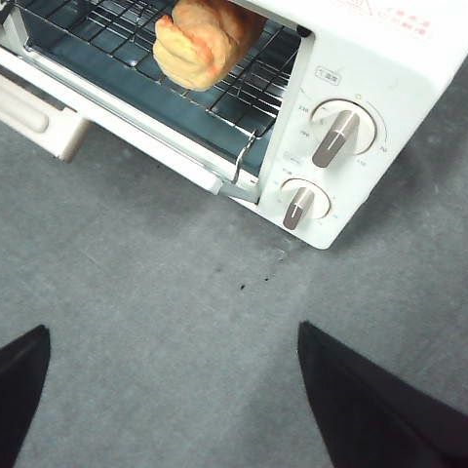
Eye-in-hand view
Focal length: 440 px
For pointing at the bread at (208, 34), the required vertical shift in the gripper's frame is up.
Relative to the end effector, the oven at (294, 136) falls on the right.
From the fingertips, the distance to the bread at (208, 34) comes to 24 centimetres.
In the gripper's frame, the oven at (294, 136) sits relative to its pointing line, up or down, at 3 centimetres up.
